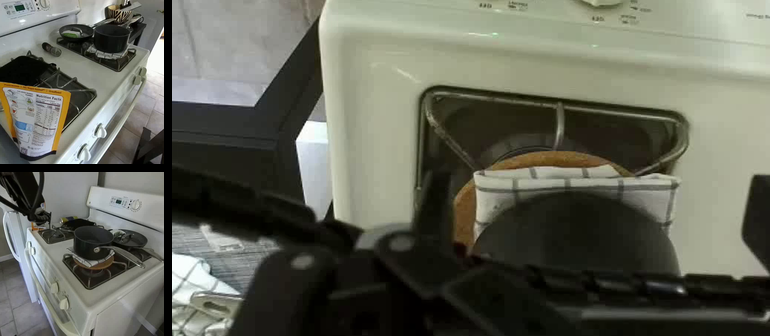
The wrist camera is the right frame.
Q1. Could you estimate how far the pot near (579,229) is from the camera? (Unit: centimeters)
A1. Approximately 36.5 centimeters.

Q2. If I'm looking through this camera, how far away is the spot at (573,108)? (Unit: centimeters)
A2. Approximately 42.4 centimeters.

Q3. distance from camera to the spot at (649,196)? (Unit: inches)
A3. Approximately 15.3 inches.

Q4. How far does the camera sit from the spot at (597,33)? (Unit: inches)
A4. Approximately 15.8 inches.

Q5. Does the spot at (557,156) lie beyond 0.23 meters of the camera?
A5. Yes.

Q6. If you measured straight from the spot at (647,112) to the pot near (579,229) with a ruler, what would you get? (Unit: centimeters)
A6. Approximately 12.5 centimeters.

